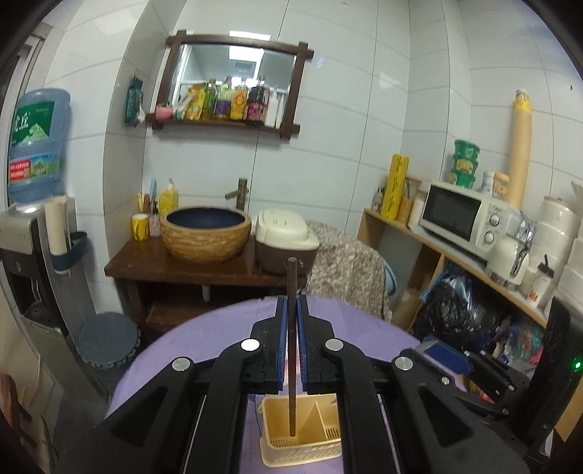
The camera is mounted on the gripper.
Which one's nearer, the rice cooker at (285,240) or the spot at pixel (323,268)? The rice cooker at (285,240).
Find the depth of the woven basin at (206,233). Give it in centimeters. 70.3cm.
How far into the scene is the spot at pixel (348,253), counting from the camera, in centimeters? 85.1cm.
depth from camera for the white microwave oven at (459,215)
Give it in centimeters. 75.7cm.
From this vantage point, how far off is the spot at pixel (431,319), in centimeters? 71.0cm.
For this image, determine the depth of the spot at pixel (425,147). Give it in centimeters. 101.7cm.
Depth estimate for the spot at pixel (238,279), please. Give it in centimeters. 75.5cm.
From the camera, how far is the spot at pixel (370,180), in centimeters? 125.7cm.
